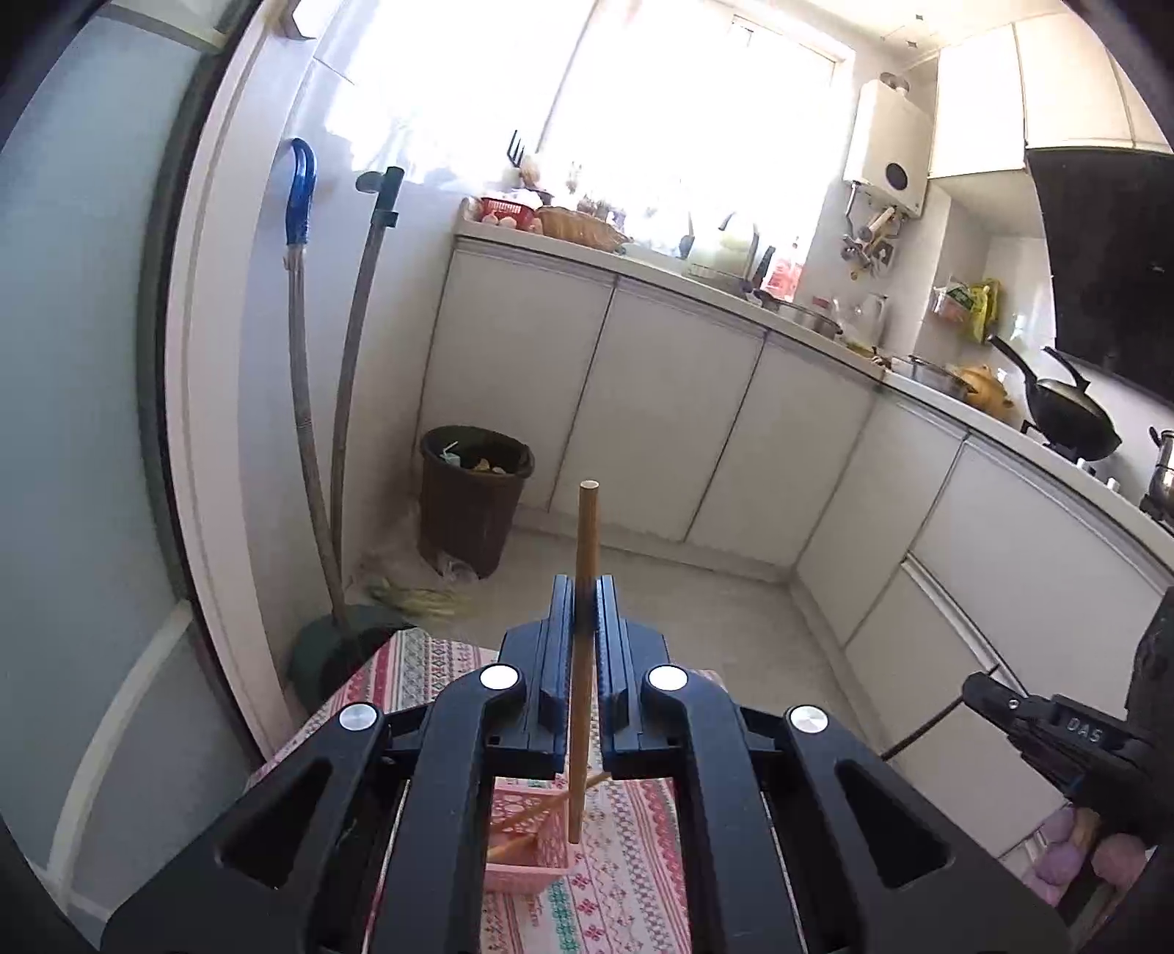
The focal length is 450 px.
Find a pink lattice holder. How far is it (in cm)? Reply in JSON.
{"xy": [536, 862], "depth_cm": 28.1}
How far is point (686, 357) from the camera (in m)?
1.081
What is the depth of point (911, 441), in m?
0.938
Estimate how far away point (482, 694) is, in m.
0.072
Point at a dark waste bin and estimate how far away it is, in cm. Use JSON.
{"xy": [467, 508], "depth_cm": 92.9}
